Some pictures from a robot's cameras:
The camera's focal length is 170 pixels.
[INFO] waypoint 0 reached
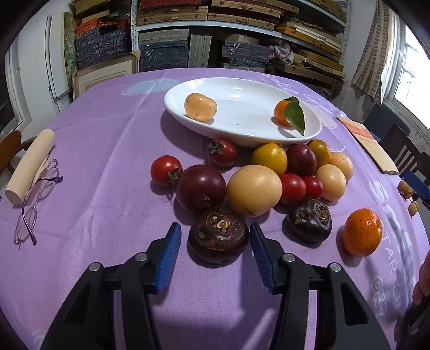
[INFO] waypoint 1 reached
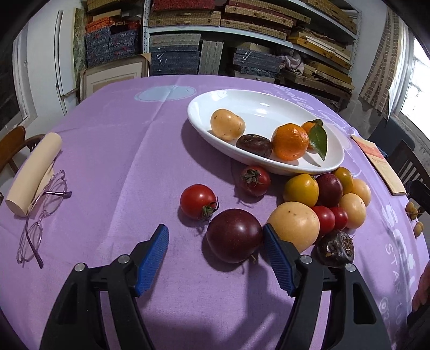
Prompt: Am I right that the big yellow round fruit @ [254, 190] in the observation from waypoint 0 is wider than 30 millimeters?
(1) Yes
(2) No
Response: (1)

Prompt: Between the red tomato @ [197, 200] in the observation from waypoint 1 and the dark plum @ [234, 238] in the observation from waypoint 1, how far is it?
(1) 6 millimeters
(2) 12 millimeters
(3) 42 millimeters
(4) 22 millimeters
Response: (3)

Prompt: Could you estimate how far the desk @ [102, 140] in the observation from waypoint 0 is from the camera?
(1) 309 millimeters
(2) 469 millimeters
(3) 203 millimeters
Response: (3)

